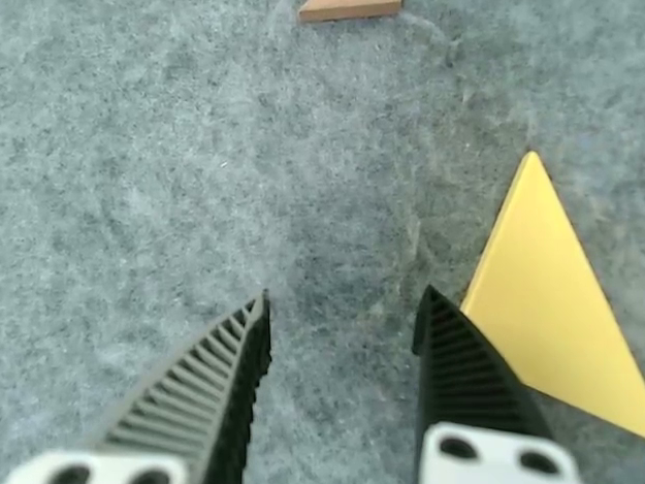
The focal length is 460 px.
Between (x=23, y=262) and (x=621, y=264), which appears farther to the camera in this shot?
(x=23, y=262)

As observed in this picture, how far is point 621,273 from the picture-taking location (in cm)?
14.5

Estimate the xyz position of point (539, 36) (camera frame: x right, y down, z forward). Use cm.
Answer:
(7.0, -6.6, 15.1)

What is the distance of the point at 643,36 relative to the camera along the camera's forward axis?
0.15 m

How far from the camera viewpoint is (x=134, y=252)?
0.17 meters

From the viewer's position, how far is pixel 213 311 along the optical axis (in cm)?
16.4

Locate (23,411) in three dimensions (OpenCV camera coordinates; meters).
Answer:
(-0.112, 0.063, 0.173)

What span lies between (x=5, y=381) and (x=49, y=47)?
0.418 feet

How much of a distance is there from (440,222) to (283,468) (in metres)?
0.10

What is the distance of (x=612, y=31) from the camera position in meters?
0.15

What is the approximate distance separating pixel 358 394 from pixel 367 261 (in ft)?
0.15

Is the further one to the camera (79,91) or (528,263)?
(79,91)

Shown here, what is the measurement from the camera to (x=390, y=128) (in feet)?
0.51

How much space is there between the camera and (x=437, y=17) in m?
0.16

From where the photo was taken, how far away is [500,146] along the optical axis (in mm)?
150

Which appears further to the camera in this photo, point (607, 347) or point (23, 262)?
point (23, 262)

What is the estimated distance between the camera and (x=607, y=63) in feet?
0.48

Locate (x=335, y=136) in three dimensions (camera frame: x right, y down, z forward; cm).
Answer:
(0.5, -3.6, 16.0)

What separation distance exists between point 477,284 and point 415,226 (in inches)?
1.06

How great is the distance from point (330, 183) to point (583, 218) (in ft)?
0.27

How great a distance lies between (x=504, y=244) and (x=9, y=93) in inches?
7.48
